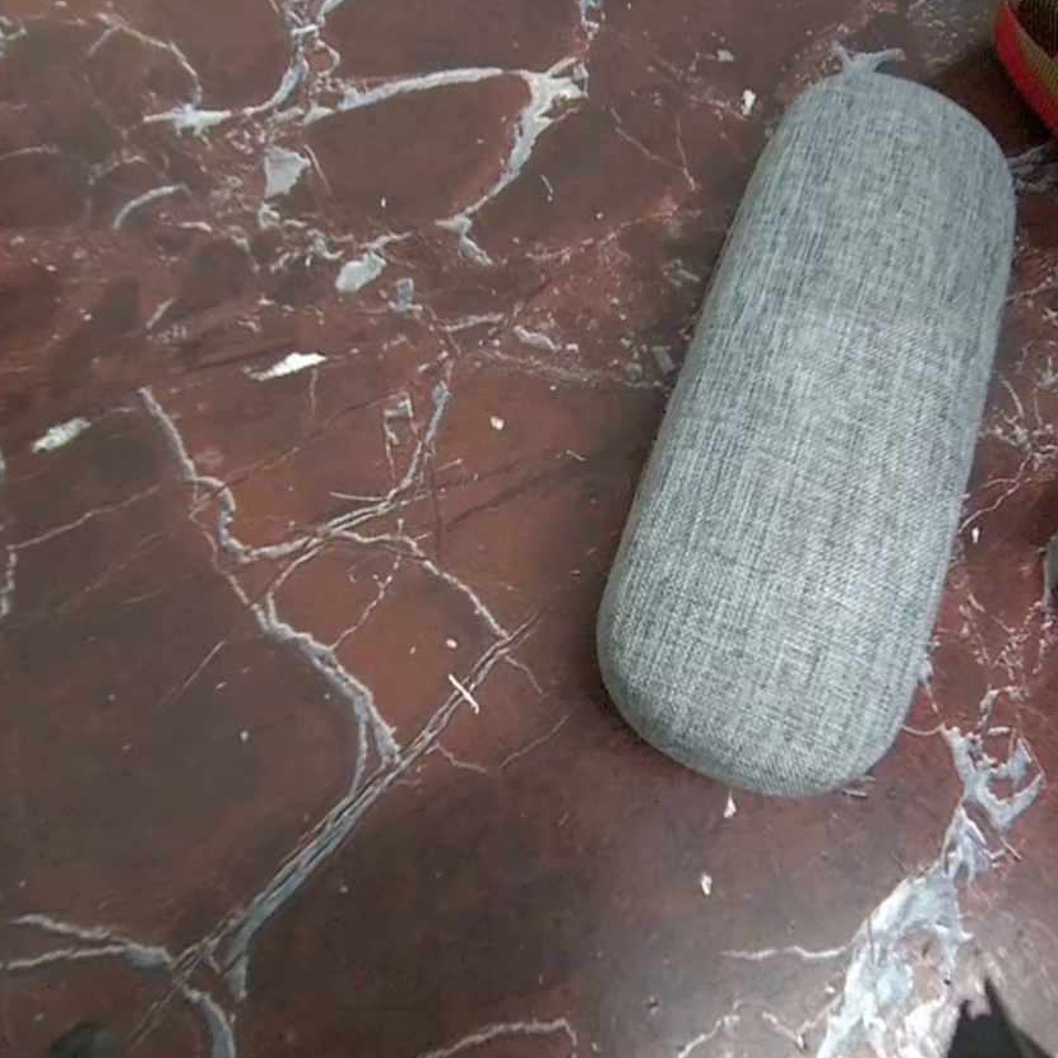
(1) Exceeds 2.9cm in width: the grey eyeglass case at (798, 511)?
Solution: yes
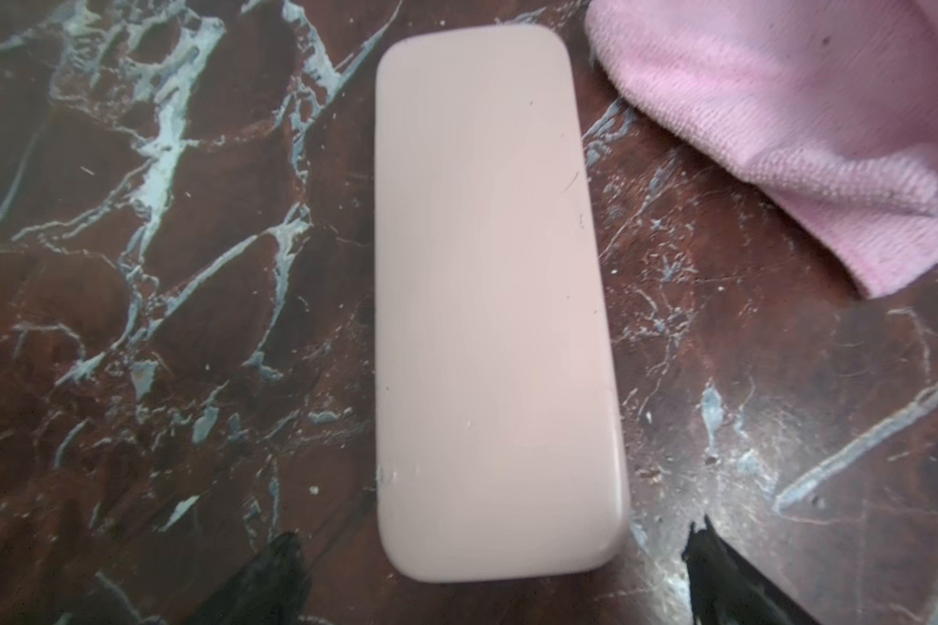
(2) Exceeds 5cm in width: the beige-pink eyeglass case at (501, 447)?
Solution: yes
